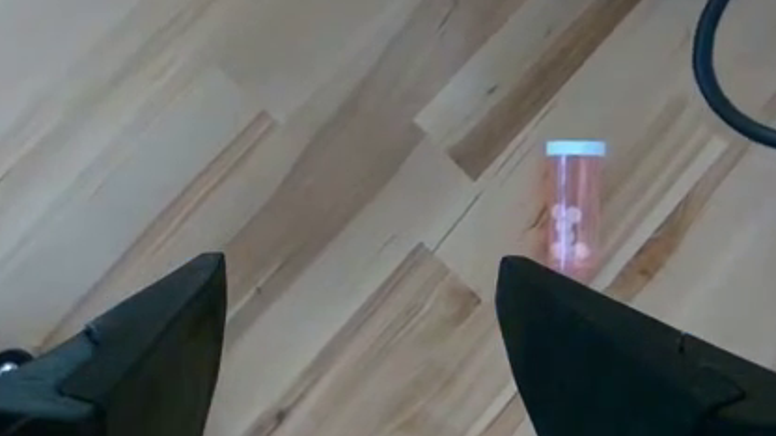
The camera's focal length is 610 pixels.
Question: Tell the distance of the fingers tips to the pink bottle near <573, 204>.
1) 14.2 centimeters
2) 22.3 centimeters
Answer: 2)

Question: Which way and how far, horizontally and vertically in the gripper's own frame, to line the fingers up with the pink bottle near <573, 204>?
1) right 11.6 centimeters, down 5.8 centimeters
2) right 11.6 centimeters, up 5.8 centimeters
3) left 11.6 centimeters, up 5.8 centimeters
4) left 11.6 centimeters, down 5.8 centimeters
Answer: 1)

